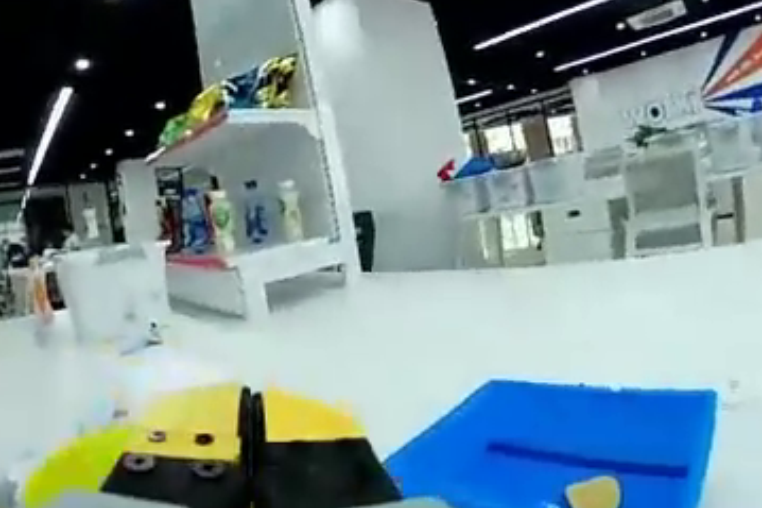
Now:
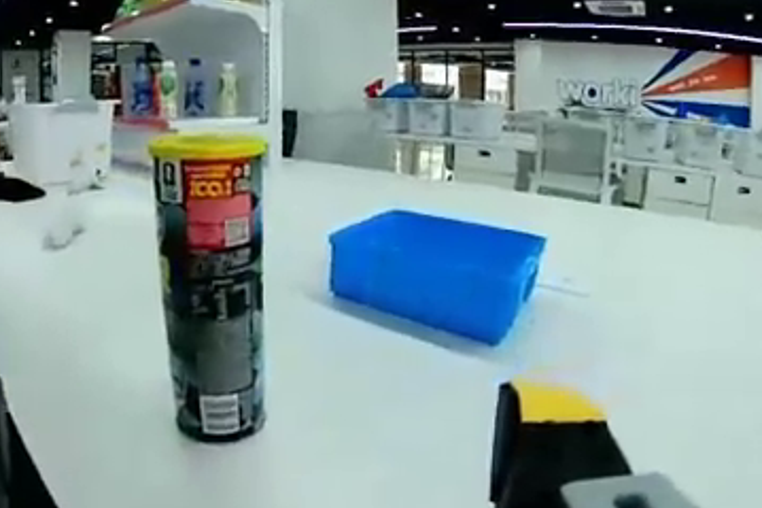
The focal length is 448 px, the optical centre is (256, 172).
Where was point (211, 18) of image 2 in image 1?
[256, 133]
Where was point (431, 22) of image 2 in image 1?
[486, 86]
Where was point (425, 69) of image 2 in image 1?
[489, 134]
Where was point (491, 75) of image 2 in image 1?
[553, 123]
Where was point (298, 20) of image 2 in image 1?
[352, 116]
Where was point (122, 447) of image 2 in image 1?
out of view
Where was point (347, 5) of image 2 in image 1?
[400, 88]
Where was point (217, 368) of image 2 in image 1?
out of view
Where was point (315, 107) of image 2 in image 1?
[389, 206]
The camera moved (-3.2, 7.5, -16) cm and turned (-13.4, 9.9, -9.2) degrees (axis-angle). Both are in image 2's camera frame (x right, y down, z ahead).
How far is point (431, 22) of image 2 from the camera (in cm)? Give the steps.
Same point in image 1: (486, 86)
Lens distortion: too large to triangulate
Estimated depth ≈ 577.6 cm
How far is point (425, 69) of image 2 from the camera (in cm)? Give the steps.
Same point in image 1: (489, 134)
Lens distortion: too large to triangulate
Estimated depth ≈ 585.8 cm
